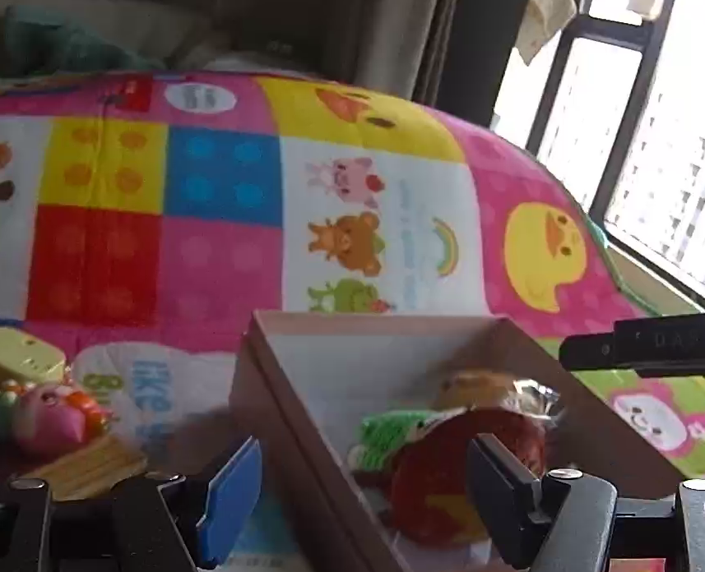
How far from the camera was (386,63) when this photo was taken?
892 mm

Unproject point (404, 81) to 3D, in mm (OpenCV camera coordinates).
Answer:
(78, -313, 905)

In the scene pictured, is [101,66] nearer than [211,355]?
No

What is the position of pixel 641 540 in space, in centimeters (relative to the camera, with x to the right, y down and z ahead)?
(4.7, 4.1, 8.6)

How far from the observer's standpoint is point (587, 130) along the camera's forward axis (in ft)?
9.422

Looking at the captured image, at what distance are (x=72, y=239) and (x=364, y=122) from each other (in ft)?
1.018

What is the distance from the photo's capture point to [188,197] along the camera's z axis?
472 mm

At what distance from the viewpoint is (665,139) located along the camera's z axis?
7.940 ft

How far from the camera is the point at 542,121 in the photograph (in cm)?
317.8

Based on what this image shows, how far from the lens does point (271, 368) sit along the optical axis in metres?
0.311

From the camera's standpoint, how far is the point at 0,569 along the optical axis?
6.4cm

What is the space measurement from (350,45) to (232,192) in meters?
0.543

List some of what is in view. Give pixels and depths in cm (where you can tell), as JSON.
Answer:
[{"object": "brown open box", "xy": [277, 420], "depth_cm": 29.8}, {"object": "yellow block", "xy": [14, 359], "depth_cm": 30.7}, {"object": "pink pig toy", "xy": [52, 412], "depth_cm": 26.3}, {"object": "red toy", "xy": [442, 471]}, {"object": "green knitted toy", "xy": [384, 428]}]

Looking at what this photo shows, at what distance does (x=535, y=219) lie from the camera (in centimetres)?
62.3

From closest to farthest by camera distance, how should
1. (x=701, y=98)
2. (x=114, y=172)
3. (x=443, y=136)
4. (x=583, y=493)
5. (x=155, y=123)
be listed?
1. (x=583, y=493)
2. (x=114, y=172)
3. (x=155, y=123)
4. (x=443, y=136)
5. (x=701, y=98)

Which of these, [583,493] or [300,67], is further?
[300,67]

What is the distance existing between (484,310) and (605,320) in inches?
5.92

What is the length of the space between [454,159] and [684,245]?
216.8cm
